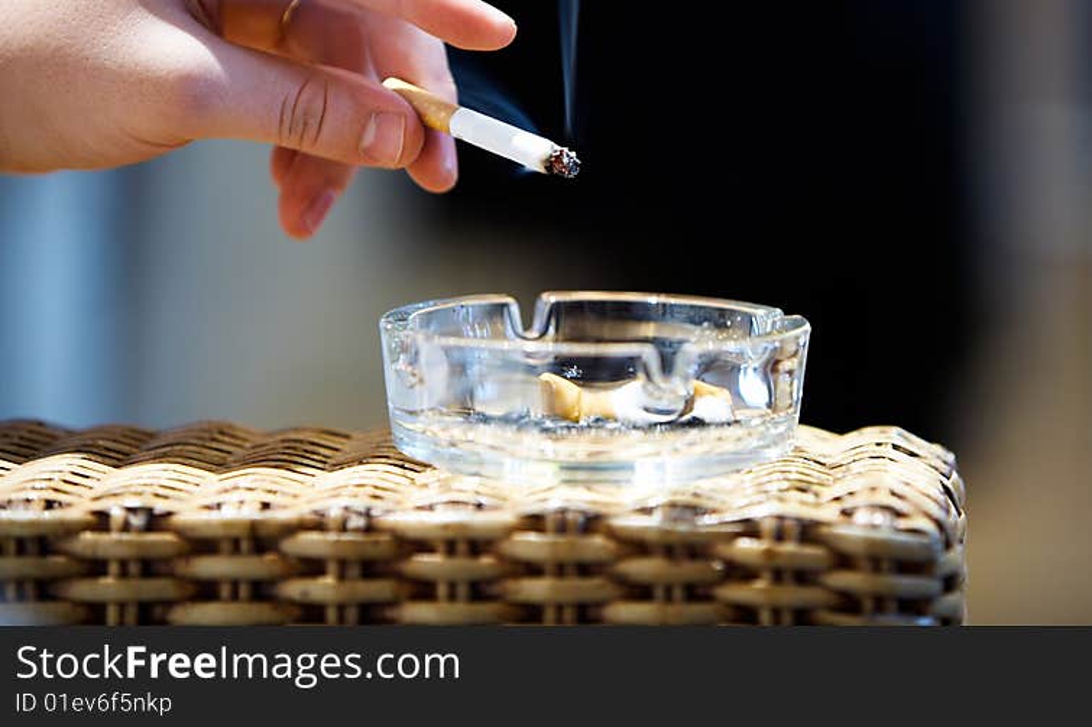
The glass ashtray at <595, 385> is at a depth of 51 centimeters.
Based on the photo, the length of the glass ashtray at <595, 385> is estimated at 10 centimeters.
